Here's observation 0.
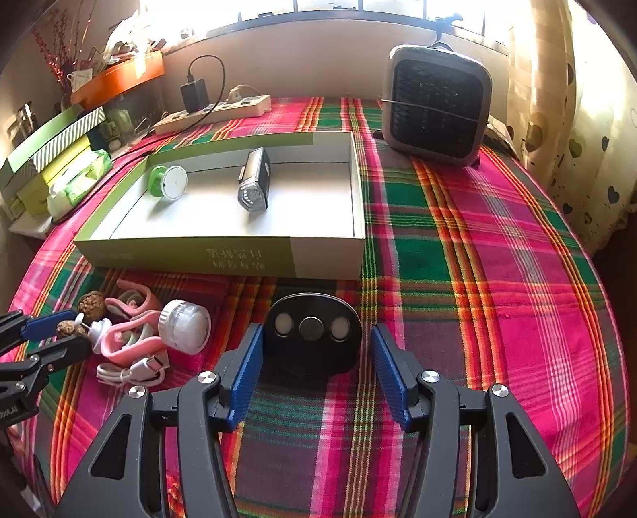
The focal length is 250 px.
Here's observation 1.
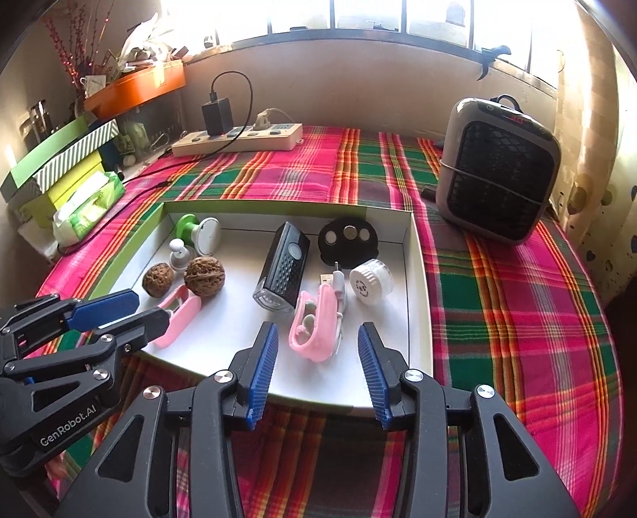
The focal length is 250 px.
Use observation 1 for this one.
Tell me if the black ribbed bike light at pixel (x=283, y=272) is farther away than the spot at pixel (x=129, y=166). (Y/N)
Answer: N
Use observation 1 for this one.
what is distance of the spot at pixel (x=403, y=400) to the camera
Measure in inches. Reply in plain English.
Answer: About 2.7 in.
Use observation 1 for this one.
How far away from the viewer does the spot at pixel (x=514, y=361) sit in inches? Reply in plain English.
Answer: That's 5.0 in.
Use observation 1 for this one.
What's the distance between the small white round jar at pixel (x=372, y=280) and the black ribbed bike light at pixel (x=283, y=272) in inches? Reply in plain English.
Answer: Around 2.2 in.
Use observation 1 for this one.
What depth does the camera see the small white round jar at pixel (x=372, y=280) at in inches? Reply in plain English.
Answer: The depth is 5.9 in.
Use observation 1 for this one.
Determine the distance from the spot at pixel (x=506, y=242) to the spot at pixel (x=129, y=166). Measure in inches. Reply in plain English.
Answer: 27.5 in or so.
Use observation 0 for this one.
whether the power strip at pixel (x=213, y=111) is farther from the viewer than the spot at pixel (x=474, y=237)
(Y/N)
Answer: Y
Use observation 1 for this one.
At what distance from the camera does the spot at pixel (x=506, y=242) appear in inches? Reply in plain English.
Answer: Estimated at 7.8 in.
